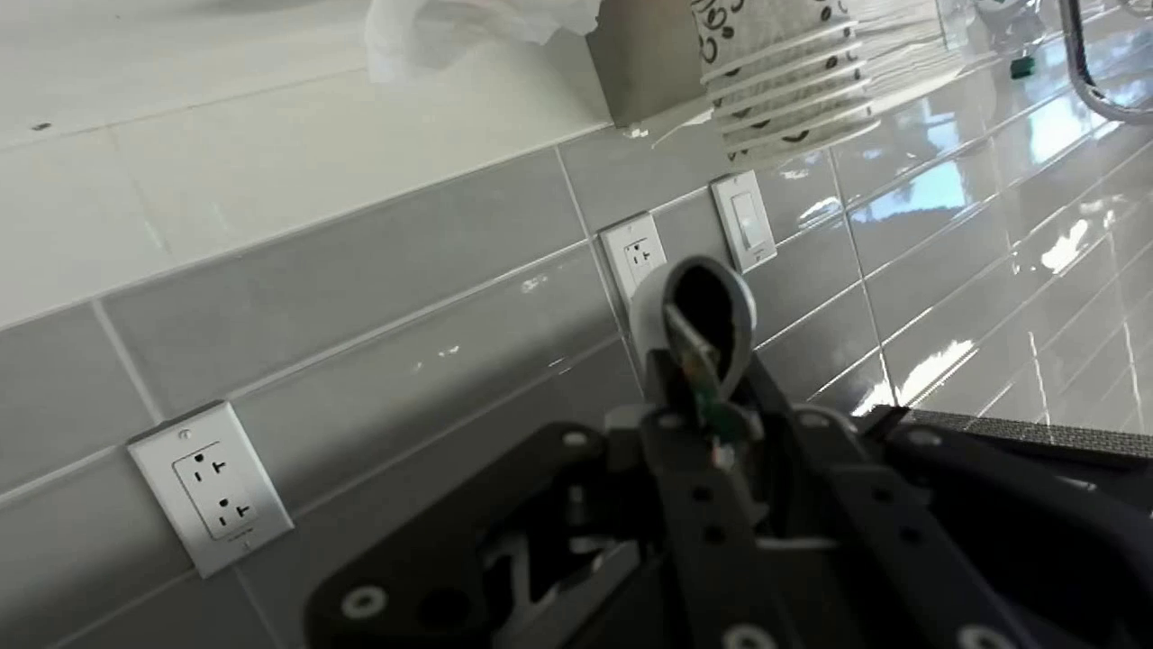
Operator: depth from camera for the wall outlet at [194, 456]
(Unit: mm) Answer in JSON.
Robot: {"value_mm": 486}
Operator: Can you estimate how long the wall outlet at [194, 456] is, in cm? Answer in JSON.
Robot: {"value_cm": 11.5}
